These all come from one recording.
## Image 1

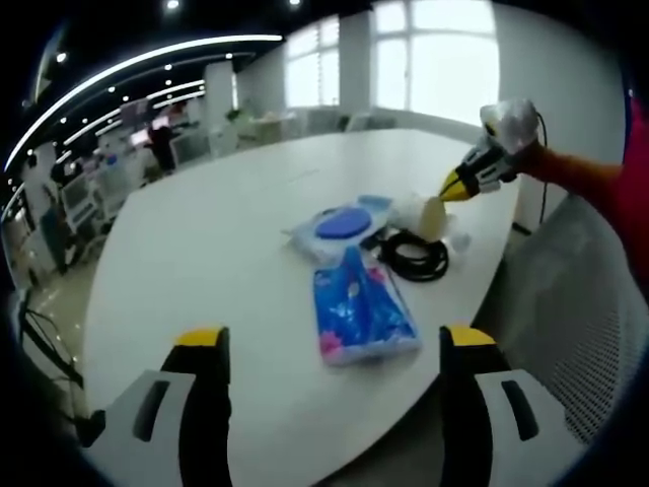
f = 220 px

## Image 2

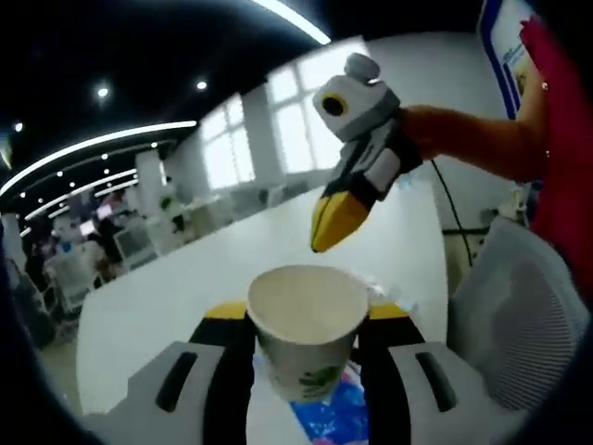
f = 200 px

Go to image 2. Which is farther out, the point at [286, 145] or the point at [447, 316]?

The point at [286, 145]

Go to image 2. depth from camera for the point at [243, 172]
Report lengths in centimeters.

358.3 cm

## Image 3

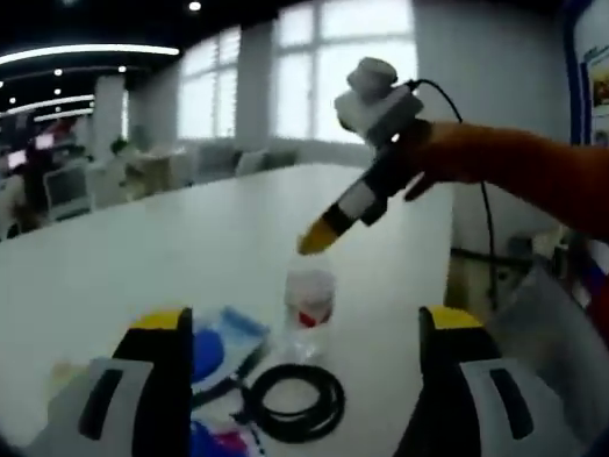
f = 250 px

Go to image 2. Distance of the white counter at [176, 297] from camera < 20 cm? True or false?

False

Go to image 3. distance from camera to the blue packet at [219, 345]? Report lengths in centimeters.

29.3 cm

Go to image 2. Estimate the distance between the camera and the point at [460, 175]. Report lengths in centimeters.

171.2 cm

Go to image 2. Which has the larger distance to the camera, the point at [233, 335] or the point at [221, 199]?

The point at [221, 199]

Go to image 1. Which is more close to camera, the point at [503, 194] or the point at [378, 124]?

The point at [503, 194]

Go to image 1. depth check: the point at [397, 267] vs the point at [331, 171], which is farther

The point at [331, 171]

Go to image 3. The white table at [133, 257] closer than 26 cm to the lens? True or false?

False

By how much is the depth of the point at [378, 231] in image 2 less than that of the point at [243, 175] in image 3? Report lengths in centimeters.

78.4 cm

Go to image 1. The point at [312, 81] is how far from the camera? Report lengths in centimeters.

315.1 cm

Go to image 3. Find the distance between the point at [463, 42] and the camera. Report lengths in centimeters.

139.8 cm

